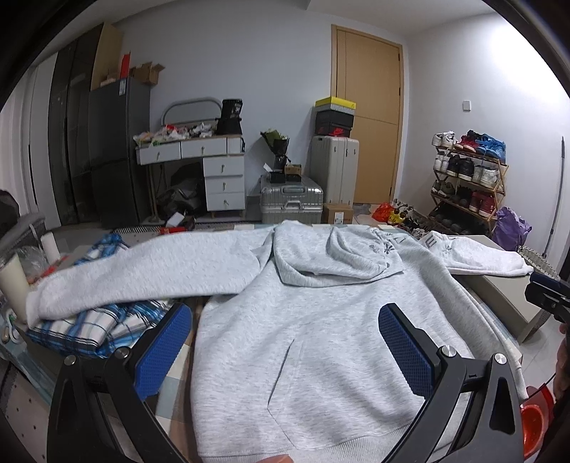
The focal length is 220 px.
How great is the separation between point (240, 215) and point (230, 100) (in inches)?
39.21

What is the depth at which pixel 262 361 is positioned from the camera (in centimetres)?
22.4

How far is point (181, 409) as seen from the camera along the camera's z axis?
0.506ft

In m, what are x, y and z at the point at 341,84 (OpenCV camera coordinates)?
(0.579, -1.678, 1.825)

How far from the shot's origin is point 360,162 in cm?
223.3

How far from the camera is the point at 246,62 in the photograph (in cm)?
159.6

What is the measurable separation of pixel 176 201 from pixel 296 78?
1.67m

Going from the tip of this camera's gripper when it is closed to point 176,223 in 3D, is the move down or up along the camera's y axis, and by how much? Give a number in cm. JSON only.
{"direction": "up", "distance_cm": 18.0}

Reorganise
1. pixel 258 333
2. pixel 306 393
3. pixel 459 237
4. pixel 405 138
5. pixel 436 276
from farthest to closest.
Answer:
1. pixel 405 138
2. pixel 459 237
3. pixel 436 276
4. pixel 258 333
5. pixel 306 393

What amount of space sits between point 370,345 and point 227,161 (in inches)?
65.86

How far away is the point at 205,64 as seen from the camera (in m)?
1.53

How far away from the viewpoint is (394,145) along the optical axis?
7.153 feet

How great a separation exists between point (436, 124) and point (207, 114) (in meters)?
2.30

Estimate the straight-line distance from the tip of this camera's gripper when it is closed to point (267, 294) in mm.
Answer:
211

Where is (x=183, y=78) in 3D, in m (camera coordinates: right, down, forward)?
(-1.038, -1.661, 1.552)

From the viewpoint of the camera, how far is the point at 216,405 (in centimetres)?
15.4

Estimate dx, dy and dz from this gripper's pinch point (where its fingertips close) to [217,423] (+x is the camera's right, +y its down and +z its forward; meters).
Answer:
(-0.061, 0.125, 0.007)

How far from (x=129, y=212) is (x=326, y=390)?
2086 mm

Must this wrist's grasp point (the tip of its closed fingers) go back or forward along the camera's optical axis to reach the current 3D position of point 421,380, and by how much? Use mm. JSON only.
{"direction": "back", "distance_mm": 66}

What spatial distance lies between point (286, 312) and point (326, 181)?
5.412ft

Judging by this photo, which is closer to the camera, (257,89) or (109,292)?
(109,292)

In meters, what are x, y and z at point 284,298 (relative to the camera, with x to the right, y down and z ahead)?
(-0.003, 0.090, 0.345)

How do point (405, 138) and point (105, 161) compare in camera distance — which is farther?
point (405, 138)

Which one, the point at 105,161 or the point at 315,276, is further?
the point at 105,161

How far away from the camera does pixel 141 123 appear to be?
150.9 cm

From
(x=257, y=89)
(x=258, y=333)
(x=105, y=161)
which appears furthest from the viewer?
(x=257, y=89)

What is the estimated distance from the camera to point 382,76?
1805 millimetres
